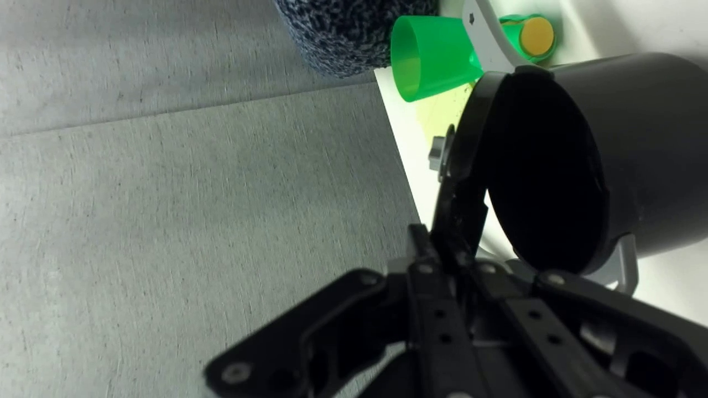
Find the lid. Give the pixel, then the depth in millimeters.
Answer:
(477, 130), 151 millimeters

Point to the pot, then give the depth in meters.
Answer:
[658,149], 0.178 meters

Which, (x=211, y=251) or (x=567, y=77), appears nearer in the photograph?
(x=567, y=77)

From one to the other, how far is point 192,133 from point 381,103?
476 mm

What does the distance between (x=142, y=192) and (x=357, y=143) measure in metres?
0.51

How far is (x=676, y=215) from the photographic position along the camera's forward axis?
18.7cm

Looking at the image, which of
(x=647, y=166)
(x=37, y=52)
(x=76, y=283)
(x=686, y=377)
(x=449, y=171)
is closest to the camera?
(x=686, y=377)

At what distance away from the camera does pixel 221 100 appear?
1.02 m

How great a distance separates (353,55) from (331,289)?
37.0 centimetres

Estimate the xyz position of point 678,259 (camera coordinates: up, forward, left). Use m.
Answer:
(-0.035, 0.240, -0.190)

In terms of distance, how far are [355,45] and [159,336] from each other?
2.362 ft

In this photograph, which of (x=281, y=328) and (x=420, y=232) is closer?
(x=281, y=328)

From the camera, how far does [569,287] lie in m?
0.12

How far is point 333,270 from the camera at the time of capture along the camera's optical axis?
0.89 metres

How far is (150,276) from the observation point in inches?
33.90

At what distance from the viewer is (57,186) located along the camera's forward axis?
0.91 m

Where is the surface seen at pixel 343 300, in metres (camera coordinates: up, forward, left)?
(-0.027, 0.110, 0.003)

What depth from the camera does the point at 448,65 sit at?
1.189ft

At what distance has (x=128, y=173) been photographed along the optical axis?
0.93 m
